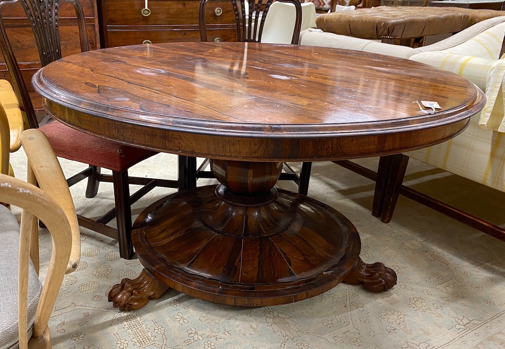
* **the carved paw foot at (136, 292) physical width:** 0.10 m
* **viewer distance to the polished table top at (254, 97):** 1.67 m
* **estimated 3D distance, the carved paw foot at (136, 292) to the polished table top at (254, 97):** 0.81 m
